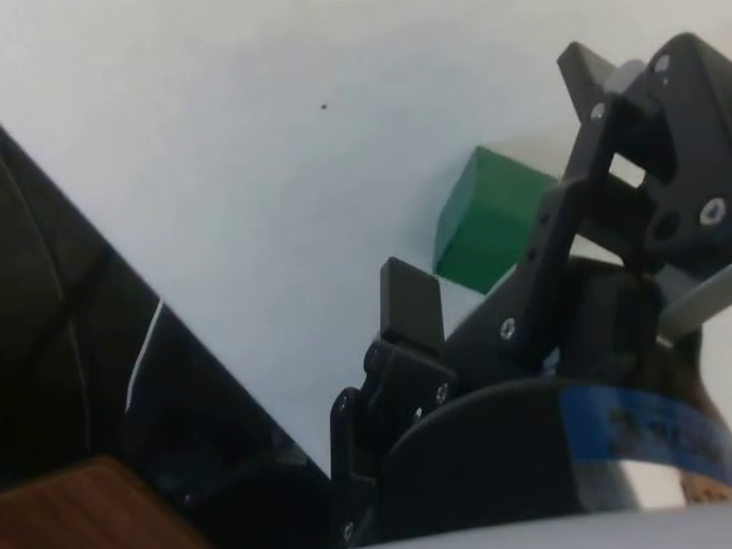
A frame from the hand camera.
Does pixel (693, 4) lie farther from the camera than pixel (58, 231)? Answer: Nope
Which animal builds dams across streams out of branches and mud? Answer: Beavers build dams out of branches and mud.
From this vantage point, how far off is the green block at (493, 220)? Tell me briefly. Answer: I'd estimate 0.343 metres.
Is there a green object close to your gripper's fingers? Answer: Yes, there is a green block close to the fingers.
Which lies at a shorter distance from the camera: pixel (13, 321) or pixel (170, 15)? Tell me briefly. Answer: Pixel (170, 15) is closest.
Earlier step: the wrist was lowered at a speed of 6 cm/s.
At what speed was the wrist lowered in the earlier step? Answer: 6 cm/s
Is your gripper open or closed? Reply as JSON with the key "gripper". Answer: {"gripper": "open"}
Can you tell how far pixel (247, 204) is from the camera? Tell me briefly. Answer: Around 0.422 metres.
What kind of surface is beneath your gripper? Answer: It is a plain, flat white surface with a straight edge.
